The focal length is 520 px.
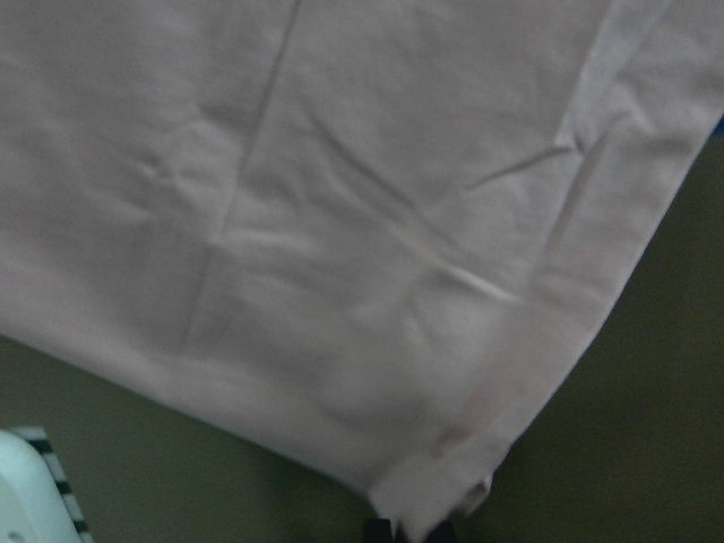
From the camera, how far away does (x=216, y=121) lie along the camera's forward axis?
14.5 cm

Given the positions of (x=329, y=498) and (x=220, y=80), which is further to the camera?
(x=329, y=498)

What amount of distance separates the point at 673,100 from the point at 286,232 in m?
0.11

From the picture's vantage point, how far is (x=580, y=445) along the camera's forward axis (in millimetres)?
168

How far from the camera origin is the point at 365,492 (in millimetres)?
179

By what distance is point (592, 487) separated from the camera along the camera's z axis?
17.3cm

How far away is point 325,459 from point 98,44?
142mm

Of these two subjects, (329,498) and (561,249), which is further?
(329,498)

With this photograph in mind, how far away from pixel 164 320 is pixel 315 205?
62mm

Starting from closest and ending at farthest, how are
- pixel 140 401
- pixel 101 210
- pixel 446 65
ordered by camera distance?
pixel 446 65 → pixel 101 210 → pixel 140 401

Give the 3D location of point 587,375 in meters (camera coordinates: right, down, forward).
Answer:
(0.069, 0.032, 0.160)

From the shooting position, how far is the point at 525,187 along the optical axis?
14.2 cm

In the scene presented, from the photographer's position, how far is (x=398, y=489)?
0.16 m

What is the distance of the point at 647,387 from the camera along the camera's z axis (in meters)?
0.16

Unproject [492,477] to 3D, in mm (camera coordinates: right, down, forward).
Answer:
(43, 70, 176)

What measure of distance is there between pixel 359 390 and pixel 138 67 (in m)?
0.11

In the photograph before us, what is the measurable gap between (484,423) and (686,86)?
4.24 inches

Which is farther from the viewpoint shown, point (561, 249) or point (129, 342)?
point (129, 342)

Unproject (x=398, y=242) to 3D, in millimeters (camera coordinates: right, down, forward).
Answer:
(10, -8, 150)

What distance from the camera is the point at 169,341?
0.17 m

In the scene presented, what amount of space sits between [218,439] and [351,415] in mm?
49

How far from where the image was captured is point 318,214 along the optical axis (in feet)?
0.49

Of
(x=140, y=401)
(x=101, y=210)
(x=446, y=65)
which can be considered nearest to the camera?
(x=446, y=65)
